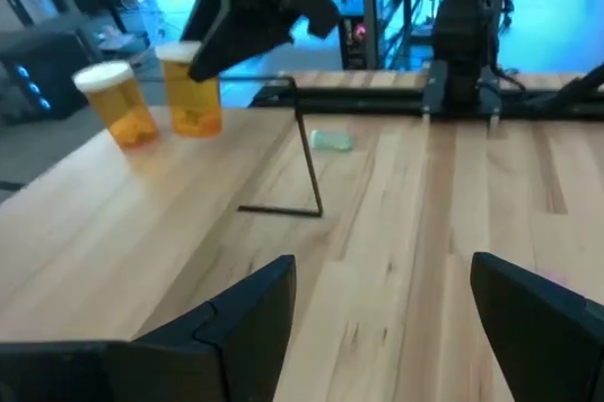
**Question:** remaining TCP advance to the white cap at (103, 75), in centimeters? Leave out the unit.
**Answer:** 22.7

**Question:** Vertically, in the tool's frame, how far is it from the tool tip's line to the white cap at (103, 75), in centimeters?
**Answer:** up 5.6

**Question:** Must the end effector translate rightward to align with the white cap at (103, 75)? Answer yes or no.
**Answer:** no

